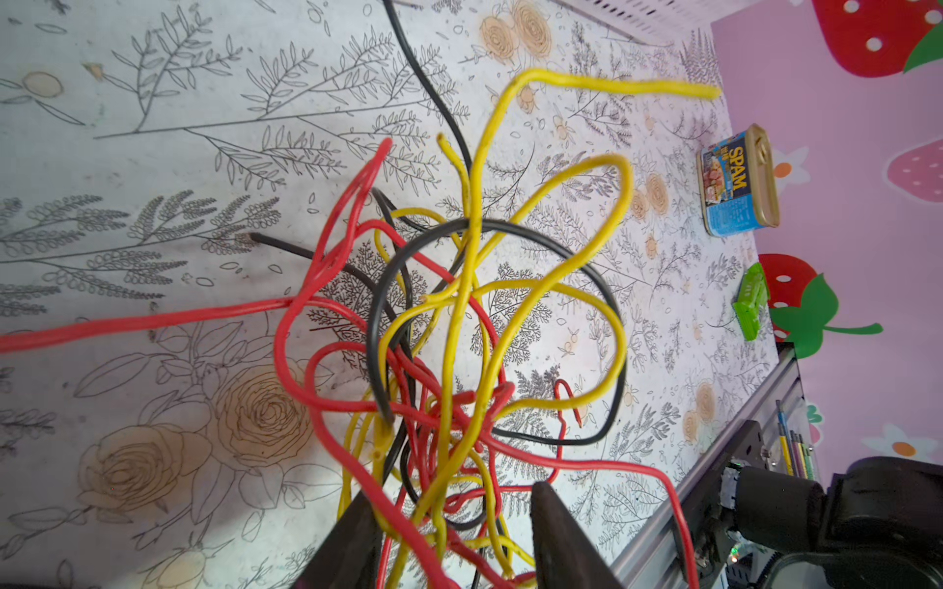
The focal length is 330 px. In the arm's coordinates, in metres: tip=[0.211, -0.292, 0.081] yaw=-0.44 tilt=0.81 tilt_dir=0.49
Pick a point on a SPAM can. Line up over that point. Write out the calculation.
SPAM can: at (734, 164)
Where the gripper would land: (455, 500)
Offset right in the image ≈ 0.365 m
Offset up in the image ≈ 0.227 m
Image right, in the arm's axes = (cos(yaw), sin(yaw)) = (cos(-0.44), sin(-0.44)) = (0.905, -0.426)
Image up, in the arm's axes = (-sin(yaw), cos(yaw)) = (0.426, 0.905)
Move = offset right · image right + offset up · image up = 0.365 · (0.905, -0.426) + 0.227 · (0.426, 0.905) = (0.427, 0.050) m
Target = tip + move = (0.211, -0.292) + (0.427, 0.050) = (0.638, -0.242) m
Distance to move = √(0.427² + 0.050²) = 0.430 m
Lined up to begin with (within 0.02 m)? 0.430 ≥ 0.02, so no
